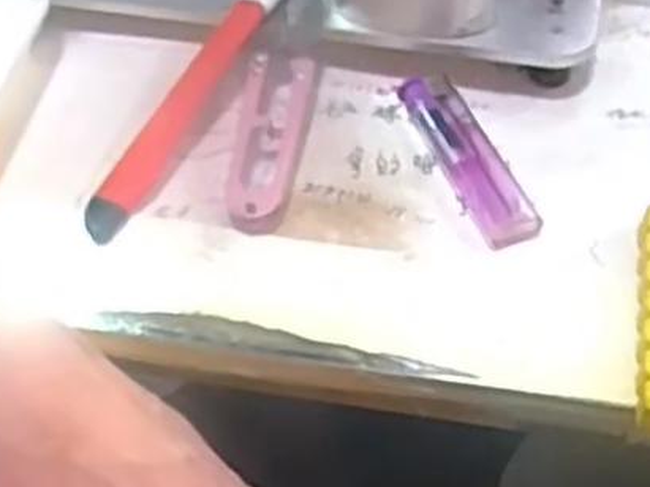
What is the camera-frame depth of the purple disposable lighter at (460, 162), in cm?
35.9
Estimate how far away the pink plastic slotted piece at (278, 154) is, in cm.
36.1
